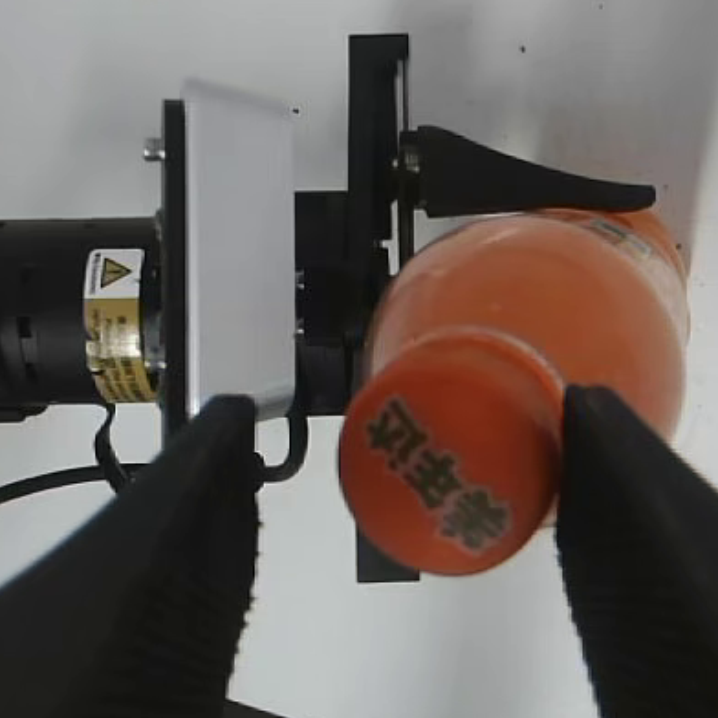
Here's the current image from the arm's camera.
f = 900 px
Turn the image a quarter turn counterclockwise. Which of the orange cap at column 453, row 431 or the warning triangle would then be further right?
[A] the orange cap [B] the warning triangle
A
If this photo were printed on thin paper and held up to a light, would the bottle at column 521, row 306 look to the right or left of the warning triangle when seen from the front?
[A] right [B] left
A
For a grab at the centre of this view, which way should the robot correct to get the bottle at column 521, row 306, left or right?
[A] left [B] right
B
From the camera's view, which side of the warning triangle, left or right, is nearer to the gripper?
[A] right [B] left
A
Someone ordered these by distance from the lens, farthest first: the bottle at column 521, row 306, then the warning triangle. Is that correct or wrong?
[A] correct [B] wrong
B
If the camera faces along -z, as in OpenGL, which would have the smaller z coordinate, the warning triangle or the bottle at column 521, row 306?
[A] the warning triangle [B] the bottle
A
